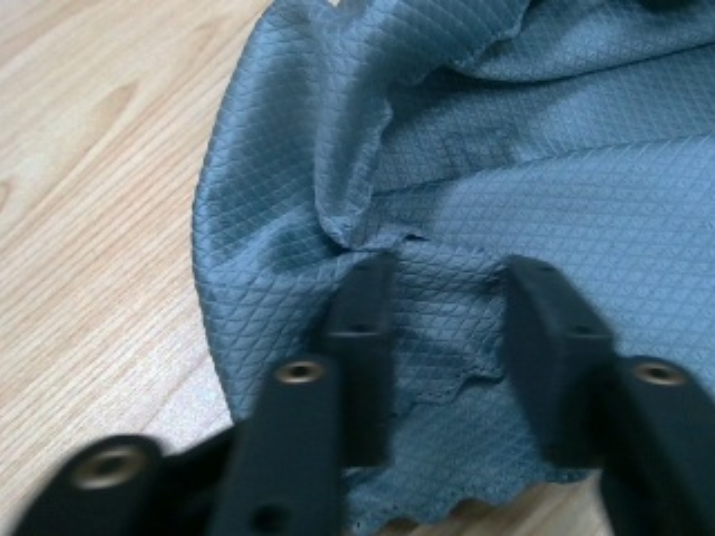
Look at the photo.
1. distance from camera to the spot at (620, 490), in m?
Roughly 0.061 m.
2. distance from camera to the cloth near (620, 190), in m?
Roughly 0.090 m.
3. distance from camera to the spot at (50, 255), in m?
Roughly 0.151 m.
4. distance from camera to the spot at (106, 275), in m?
Roughly 0.144 m.
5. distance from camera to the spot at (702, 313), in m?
Roughly 0.081 m.
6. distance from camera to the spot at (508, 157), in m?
Roughly 0.110 m.
